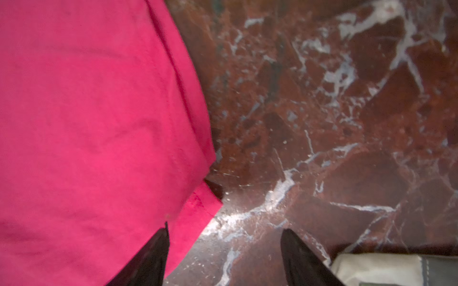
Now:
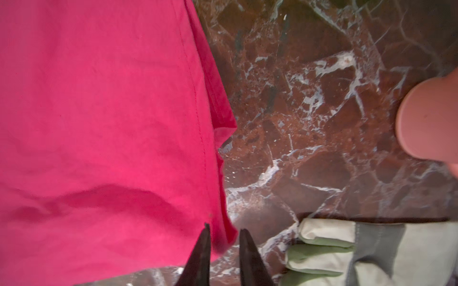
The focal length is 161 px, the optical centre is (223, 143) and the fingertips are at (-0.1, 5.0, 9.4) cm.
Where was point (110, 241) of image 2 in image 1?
out of view
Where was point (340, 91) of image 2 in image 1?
[382, 57]
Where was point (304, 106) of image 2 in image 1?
[326, 86]
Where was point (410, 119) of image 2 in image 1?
out of view
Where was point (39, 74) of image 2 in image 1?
out of view
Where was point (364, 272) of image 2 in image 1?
out of view
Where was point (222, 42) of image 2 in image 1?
[193, 5]
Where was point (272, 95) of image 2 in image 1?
[275, 75]
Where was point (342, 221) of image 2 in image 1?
[400, 256]
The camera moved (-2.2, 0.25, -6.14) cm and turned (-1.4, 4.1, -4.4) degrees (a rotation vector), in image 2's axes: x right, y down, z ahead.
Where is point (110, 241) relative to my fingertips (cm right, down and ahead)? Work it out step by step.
In image 1: out of view, so can't triangulate
Depth ≈ 18.1 cm
Right of the camera ≈ -12.7 cm
Down from the camera ≈ 10.4 cm
From the fingertips = (right, down, depth) - fingertips = (-12.7, 10.4, 18.1) - (-0.1, 5.0, 9.4) = (-12.6, 5.4, 8.7) cm
Between the fingers? no
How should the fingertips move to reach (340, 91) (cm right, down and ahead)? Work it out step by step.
In image 1: (382, 57)
Lens distortion: small
With the camera's turn undone = (382, 57) rotated by (1.4, -4.1, 4.4) degrees = (368, 69)
Parallax in x = 368 - 340 = 28 px
Pixels from centre = 368 - 223 = 145 px
Depth = (focal length * move right - pixels from centre * move ahead) / parallax = (161 * (-2.2) - 145 * (-6.14)) / 28 = (-354.2 - (-890.3)) / 28 = 536.1 / 28 = 19.1 cm
Right of the camera ≈ 14.0 cm
Down from the camera ≈ -5.9 cm
From the fingertips = (right, down, depth) - fingertips = (14.0, -5.9, 19.1) - (-0.1, 5.0, 9.4) = (14.1, -10.9, 9.7) cm
Between the fingers? no
